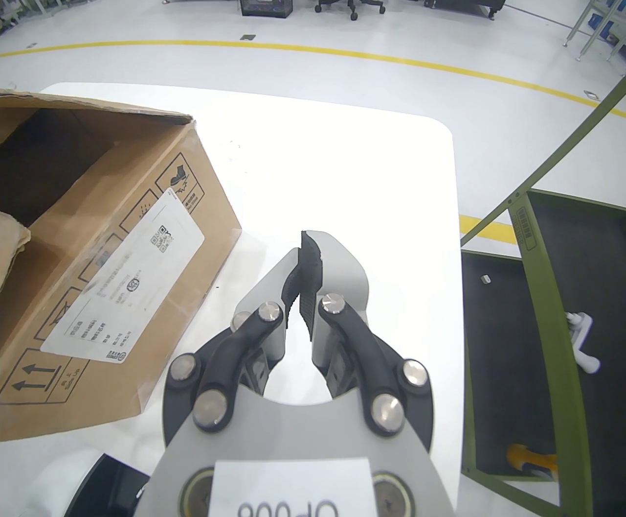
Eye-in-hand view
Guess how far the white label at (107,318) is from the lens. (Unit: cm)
16.1 cm
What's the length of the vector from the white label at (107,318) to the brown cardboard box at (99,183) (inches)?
3.7 in
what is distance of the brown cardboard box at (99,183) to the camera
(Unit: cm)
15.8 cm
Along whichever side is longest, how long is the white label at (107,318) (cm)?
12.9 cm
